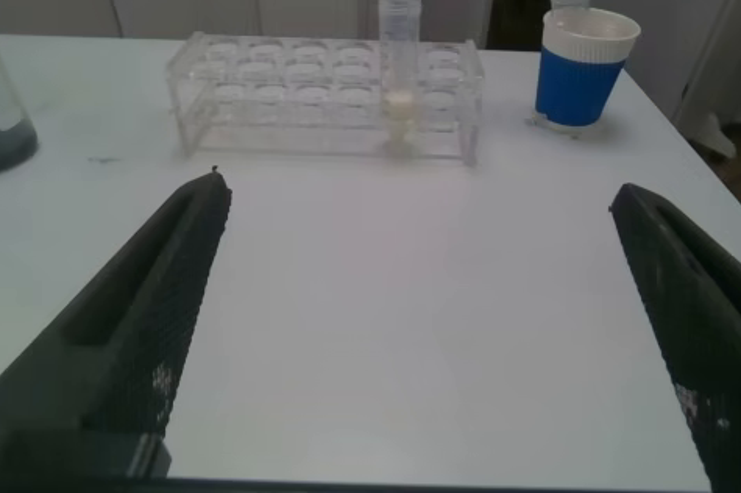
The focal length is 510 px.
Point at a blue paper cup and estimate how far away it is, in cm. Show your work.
Position in the image: (588, 35)
Edge pixels: (582, 129), (593, 10)
Size in the image = sqrt((593 - 582)**2 + (129 - 10)**2) = 120 px
Physical size ~ 10.0 cm
Distance = focal length * physical size / size in the image = 510 * 10.0 / 120 = 42.5 cm
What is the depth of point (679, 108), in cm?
153.3
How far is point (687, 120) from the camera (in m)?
1.597
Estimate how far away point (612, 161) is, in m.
0.420
